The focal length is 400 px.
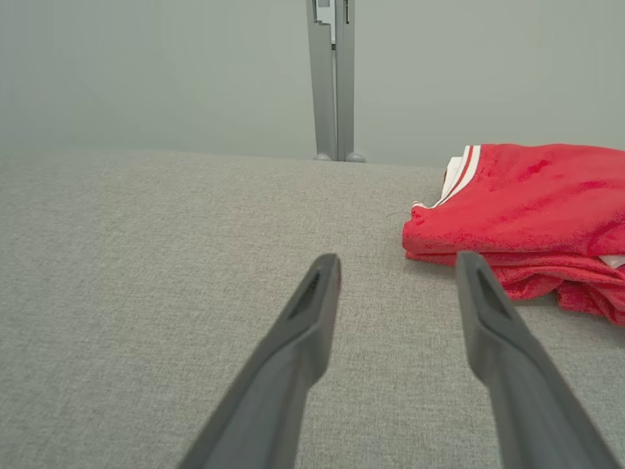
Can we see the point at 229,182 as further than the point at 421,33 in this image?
No

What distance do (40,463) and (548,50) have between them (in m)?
0.690

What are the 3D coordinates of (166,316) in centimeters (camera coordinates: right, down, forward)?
(-8.7, 5.0, 26.0)

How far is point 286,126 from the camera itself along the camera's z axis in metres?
0.709

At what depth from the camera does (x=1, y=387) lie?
0.752 feet

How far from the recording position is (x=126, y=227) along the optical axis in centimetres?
34.2

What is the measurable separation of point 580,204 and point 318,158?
534 millimetres

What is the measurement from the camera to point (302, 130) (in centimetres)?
70.9

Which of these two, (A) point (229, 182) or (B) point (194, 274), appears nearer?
(B) point (194, 274)

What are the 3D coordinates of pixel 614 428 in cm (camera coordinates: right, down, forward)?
(15.4, 10.1, 17.8)

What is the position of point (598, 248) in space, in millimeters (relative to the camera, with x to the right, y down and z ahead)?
(172, 8, 213)

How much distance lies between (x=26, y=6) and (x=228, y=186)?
1.807 feet

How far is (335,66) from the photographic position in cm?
62.9

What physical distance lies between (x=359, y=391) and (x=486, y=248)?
4.54 inches

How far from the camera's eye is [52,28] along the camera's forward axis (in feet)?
2.234

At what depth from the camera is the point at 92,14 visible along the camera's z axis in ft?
2.155

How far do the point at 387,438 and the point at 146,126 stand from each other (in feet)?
2.345

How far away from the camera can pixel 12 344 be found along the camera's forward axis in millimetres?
251

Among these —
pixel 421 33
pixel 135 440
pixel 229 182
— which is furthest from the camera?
pixel 421 33

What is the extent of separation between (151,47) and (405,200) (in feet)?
1.747

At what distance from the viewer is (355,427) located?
19.4cm

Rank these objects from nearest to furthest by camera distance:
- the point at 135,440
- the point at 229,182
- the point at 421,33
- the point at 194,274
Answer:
the point at 135,440 → the point at 194,274 → the point at 229,182 → the point at 421,33

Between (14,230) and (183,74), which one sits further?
(183,74)
